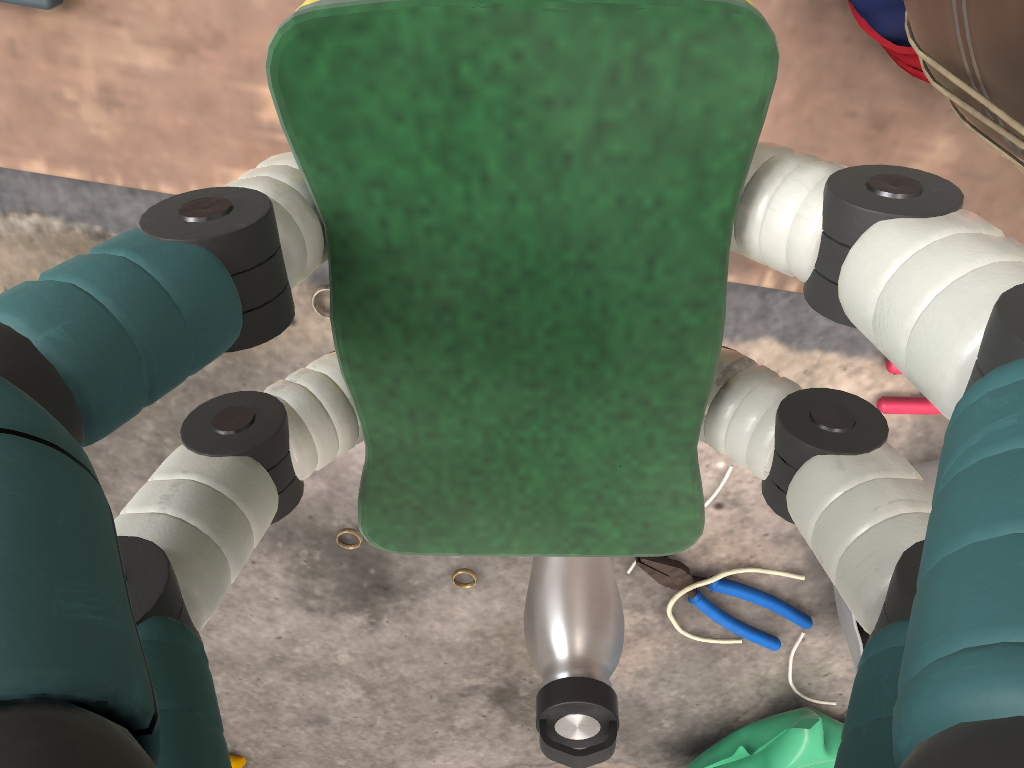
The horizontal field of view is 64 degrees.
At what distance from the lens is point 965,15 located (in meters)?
0.32

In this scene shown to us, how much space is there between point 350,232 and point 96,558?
2.44 inches

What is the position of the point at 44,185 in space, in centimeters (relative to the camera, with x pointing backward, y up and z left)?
(-60.6, 14.7, 34.6)

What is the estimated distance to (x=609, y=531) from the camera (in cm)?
14.7

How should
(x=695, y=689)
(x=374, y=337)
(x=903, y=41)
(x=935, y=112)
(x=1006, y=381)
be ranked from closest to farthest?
1. (x=1006, y=381)
2. (x=374, y=337)
3. (x=903, y=41)
4. (x=935, y=112)
5. (x=695, y=689)

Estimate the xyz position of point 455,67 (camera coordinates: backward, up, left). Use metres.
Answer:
(-0.100, 0.039, 0.007)

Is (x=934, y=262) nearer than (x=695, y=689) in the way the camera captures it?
Yes

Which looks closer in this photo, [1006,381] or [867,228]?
[1006,381]

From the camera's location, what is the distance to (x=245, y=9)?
1.703ft

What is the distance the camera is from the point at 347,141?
0.345 ft

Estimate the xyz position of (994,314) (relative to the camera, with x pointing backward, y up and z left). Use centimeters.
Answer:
(-7.7, 0.7, -4.6)

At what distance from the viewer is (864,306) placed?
0.315ft

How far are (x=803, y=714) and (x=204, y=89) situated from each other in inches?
34.59

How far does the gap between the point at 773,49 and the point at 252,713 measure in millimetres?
1088

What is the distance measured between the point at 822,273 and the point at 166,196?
1.957ft

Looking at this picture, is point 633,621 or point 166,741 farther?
point 633,621

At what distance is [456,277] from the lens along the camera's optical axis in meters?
0.12

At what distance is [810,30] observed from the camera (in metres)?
0.52

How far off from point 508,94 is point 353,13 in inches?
0.81

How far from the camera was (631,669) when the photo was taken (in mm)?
942

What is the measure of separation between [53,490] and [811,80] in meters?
0.56

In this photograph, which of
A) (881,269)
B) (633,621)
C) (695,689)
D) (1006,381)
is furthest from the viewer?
(695,689)

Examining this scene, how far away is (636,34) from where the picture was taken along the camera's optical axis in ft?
0.32
